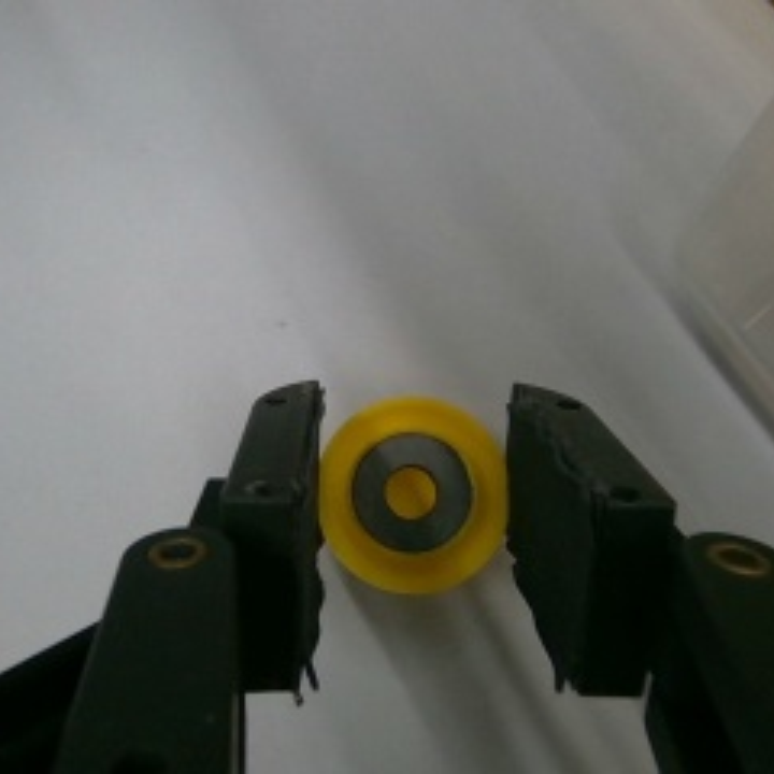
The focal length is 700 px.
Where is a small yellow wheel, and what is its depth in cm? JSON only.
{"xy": [414, 469], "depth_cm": 9.0}
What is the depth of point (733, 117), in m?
0.15
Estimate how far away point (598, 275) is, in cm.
13.7
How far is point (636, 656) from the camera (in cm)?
6.8
